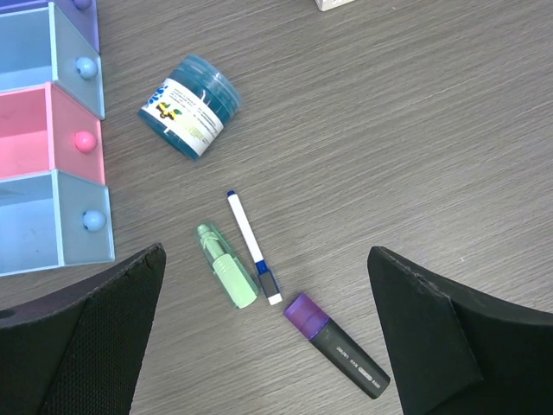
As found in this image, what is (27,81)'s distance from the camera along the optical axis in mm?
352

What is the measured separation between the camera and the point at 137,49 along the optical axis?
1.169 feet

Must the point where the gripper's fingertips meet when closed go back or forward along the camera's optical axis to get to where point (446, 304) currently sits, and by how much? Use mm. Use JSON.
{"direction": "back", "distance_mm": 63}

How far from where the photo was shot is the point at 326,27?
0.353 metres

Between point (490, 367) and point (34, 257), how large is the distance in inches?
14.59

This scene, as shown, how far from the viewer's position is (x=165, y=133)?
0.901 ft

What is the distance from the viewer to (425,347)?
9.8cm

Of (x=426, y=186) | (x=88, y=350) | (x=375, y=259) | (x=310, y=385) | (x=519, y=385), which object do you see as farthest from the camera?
(x=426, y=186)

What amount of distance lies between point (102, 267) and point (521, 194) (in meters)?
0.401

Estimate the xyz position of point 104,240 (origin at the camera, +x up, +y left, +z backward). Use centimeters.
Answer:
(-2.9, 15.7, -30.8)

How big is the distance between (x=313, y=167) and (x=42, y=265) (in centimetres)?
27.2

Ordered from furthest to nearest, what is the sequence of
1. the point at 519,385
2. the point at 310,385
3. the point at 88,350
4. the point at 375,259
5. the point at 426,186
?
the point at 426,186 → the point at 310,385 → the point at 375,259 → the point at 88,350 → the point at 519,385

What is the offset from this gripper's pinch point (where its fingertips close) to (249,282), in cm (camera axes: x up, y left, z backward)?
(-4.6, 2.1, -15.2)

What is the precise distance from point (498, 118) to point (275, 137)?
8.65 inches

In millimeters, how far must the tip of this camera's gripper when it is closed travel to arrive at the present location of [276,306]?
172

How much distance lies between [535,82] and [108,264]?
453 millimetres

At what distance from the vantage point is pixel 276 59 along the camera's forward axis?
34.8 centimetres

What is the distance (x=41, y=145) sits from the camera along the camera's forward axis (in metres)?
0.337

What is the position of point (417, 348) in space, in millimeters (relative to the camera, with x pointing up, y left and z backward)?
(-42, -43, -103)

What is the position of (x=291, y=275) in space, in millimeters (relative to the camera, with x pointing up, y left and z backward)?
(-60, -13, -311)

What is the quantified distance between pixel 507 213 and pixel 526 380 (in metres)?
0.304

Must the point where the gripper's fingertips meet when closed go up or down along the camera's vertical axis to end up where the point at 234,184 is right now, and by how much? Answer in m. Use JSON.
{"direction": "up", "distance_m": 0.042}

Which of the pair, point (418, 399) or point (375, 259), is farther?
point (375, 259)

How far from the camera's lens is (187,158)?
0.333 metres

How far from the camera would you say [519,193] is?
316mm

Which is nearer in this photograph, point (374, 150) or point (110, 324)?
point (110, 324)

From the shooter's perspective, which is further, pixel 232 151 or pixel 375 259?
pixel 232 151
